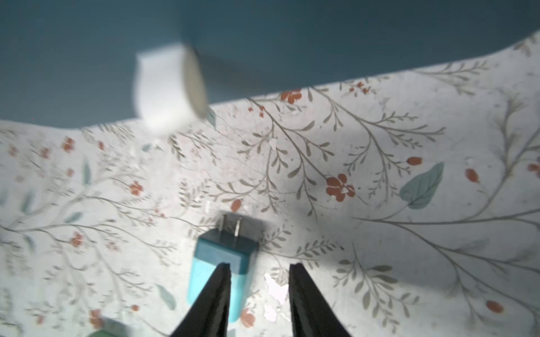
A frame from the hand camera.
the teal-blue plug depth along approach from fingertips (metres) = 0.03
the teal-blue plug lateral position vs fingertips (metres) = left by 0.03
